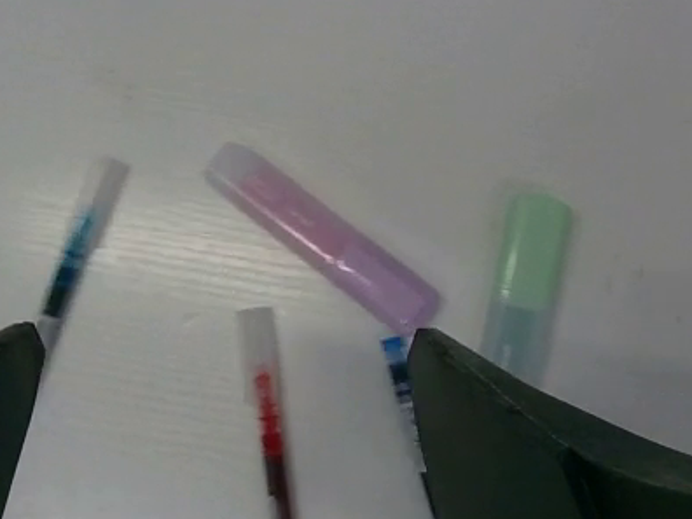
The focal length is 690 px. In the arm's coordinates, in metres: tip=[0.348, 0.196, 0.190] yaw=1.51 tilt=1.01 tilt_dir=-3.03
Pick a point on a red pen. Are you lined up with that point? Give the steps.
Red pen: at (257, 322)
Going straight down, the gripper lands at: (334, 340)
Gap right in the picture ≈ -0.035 m
Gap up in the picture ≈ 0.008 m
Picture right, in the arm's axes = (cos(yaw), sin(yaw)) = (cos(1.51), sin(1.51)) = (0.061, 0.998)
Picture up, in the arm's axes = (-sin(yaw), cos(yaw)) = (-0.998, 0.061)
Move = gap right · picture right + gap up · picture up = -0.035 · (0.061, 0.998) + 0.008 · (-0.998, 0.061) = (-0.010, -0.034) m
New position = tip + move = (0.348, 0.196) + (-0.010, -0.034) = (0.338, 0.162) m
Length of the move = √((-0.010)² + (-0.034)²) = 0.035 m
Lined up (within 0.02 m)? 0.035 ≥ 0.02, so no
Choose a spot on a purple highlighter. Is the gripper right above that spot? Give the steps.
Purple highlighter: at (362, 269)
Going straight down, the gripper lands at: (334, 340)
Gap right in the picture ≈ 0.013 m
Gap up in the picture ≈ 0.031 m
Picture right, in the arm's axes = (cos(yaw), sin(yaw)) = (cos(1.51), sin(1.51)) = (0.061, 0.998)
Picture up, in the arm's axes = (-sin(yaw), cos(yaw)) = (-0.998, 0.061)
Move = gap right · picture right + gap up · picture up = 0.013 · (0.061, 0.998) + 0.031 · (-0.998, 0.061) = (-0.030, 0.015) m
New position = tip + move = (0.348, 0.196) + (-0.030, 0.015) = (0.318, 0.211) m
Length of the move = √((-0.030)² + 0.015²) = 0.034 m
Lined up (within 0.02 m)? 0.034 ≥ 0.02, so no
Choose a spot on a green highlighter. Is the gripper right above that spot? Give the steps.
Green highlighter: at (537, 224)
Going straight down, the gripper lands at: (334, 340)
Gap right in the picture ≈ 0.084 m
Gap up in the picture ≈ 0.047 m
Picture right, in the arm's axes = (cos(yaw), sin(yaw)) = (cos(1.51), sin(1.51)) = (0.061, 0.998)
Picture up, in the arm's axes = (-sin(yaw), cos(yaw)) = (-0.998, 0.061)
Move = gap right · picture right + gap up · picture up = 0.084 · (0.061, 0.998) + 0.047 · (-0.998, 0.061) = (-0.042, 0.087) m
New position = tip + move = (0.348, 0.196) + (-0.042, 0.087) = (0.306, 0.283) m
Length of the move = √((-0.042)² + 0.087²) = 0.097 m
Lined up (within 0.02 m)? 0.097 ≥ 0.02, so no
